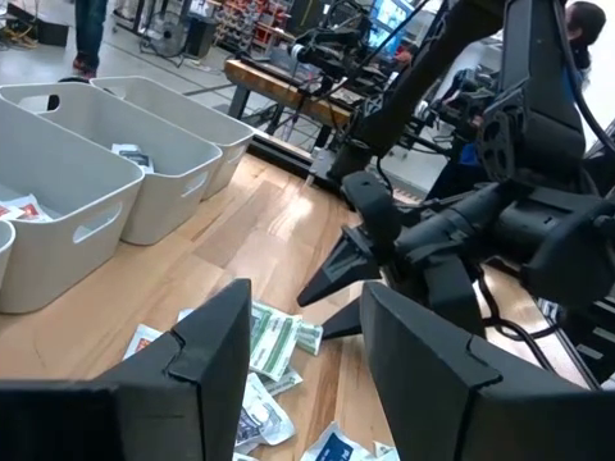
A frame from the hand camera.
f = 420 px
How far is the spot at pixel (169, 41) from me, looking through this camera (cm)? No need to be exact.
408 cm
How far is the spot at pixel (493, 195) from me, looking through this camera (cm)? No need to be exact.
34 cm
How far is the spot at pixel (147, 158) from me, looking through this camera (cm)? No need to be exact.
48 cm
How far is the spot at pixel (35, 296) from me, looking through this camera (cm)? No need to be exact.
27 cm
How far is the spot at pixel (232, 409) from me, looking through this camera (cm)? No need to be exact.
8 cm
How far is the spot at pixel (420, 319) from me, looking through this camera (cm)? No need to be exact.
8 cm
